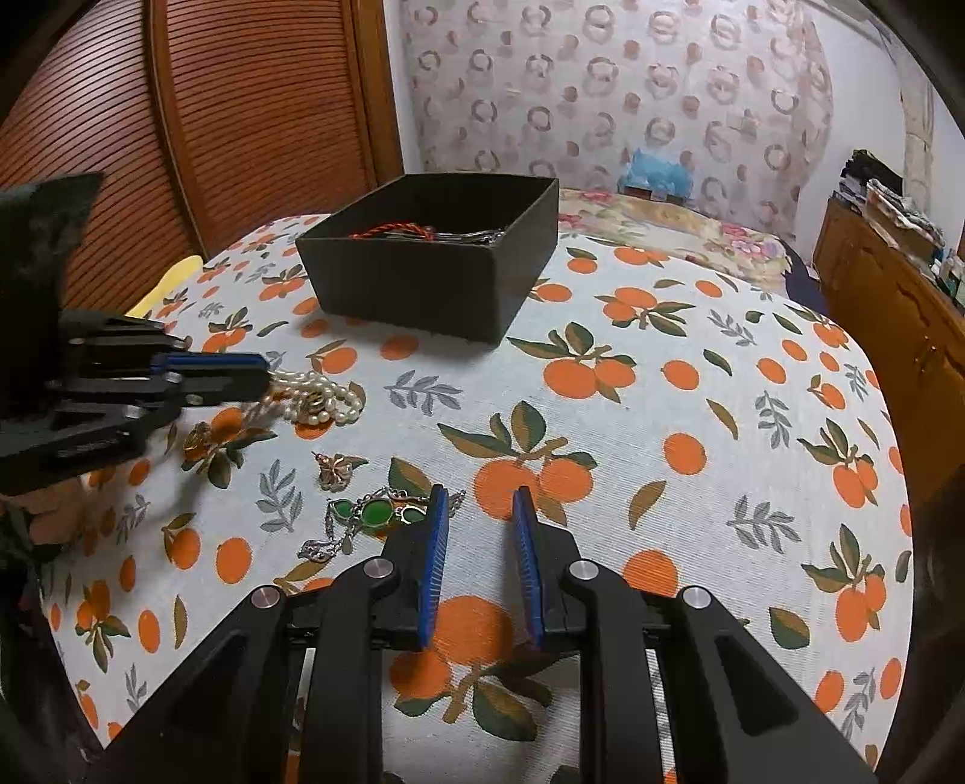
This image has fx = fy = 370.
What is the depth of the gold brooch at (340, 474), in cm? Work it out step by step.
Physical span ≈ 1.6 cm
Edges: (340, 492), (341, 454)
Span in the image = sqrt((341 - 340)^2 + (492 - 454)^2) = 38 px
Depth = focal length * physical span / span in the image = 370 * 1.6 / 38 = 15.6 cm
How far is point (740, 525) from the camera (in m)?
0.115
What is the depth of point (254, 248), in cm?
35.0
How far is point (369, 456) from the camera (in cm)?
15.2
